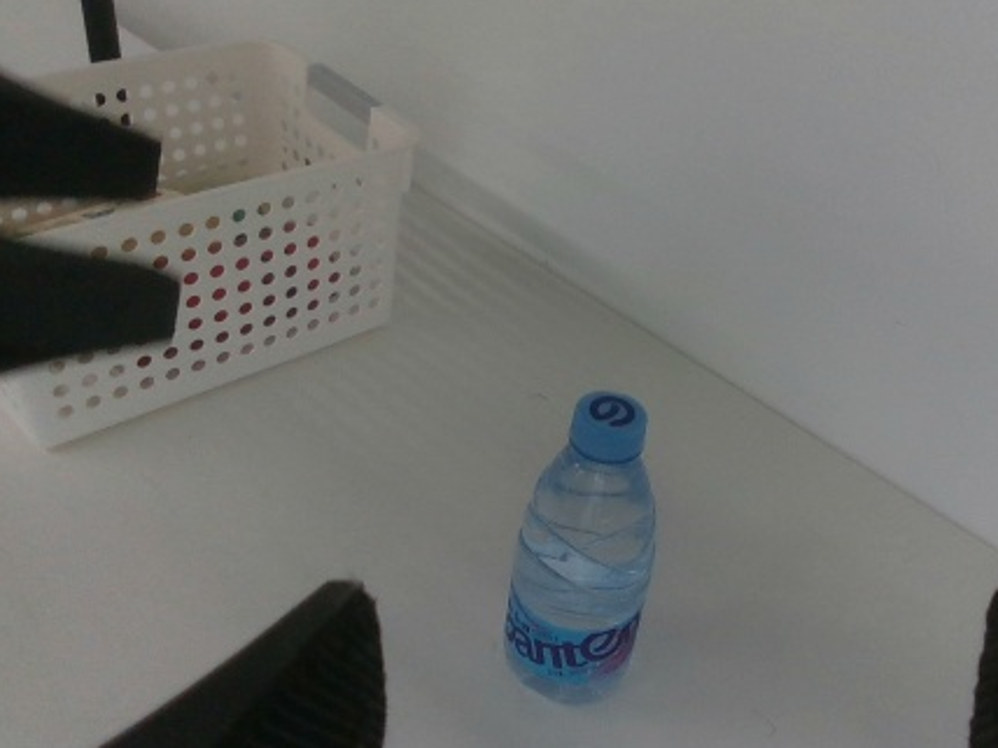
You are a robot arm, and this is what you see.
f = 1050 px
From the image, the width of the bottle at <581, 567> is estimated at 60 mm.
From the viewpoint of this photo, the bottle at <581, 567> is 450 mm away.
